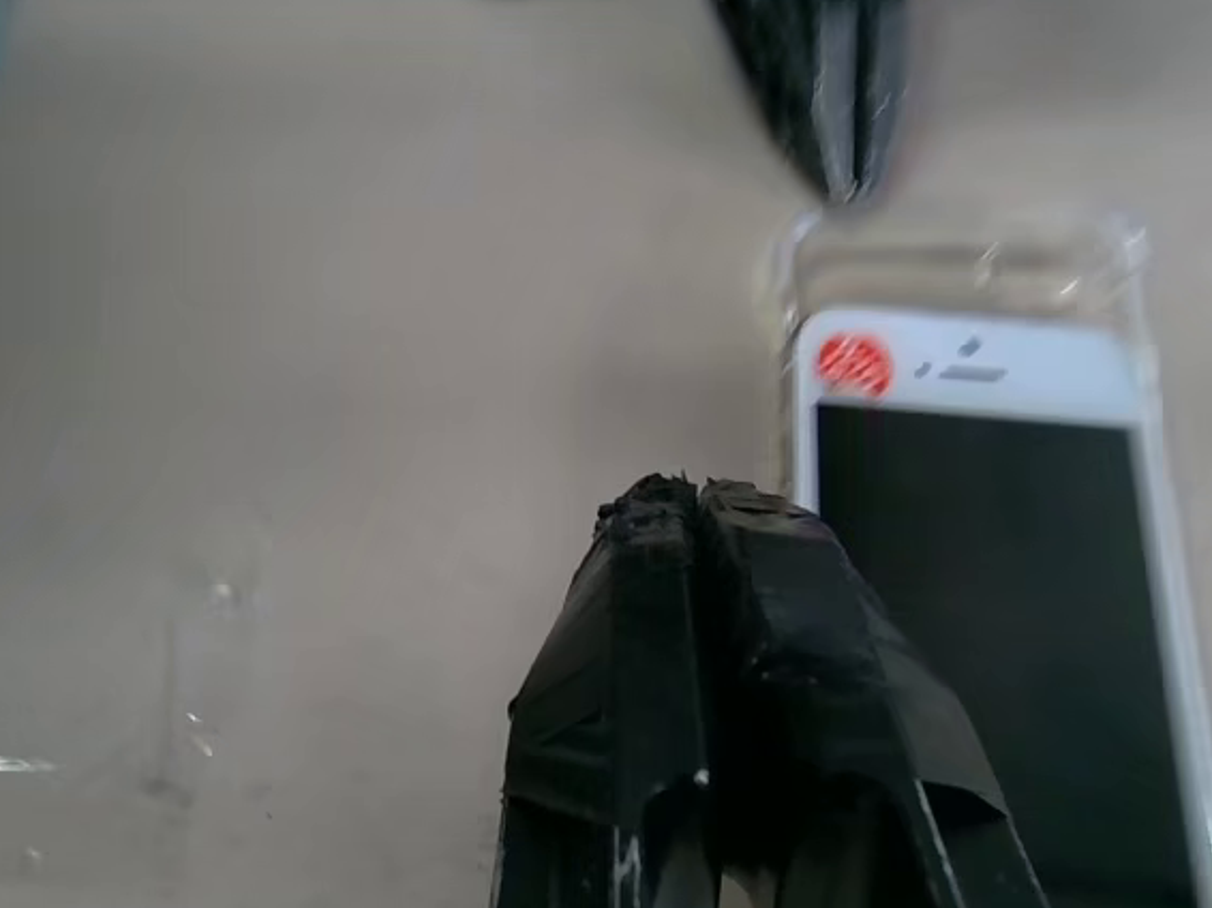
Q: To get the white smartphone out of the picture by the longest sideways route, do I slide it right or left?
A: left
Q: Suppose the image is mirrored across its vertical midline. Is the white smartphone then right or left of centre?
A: left
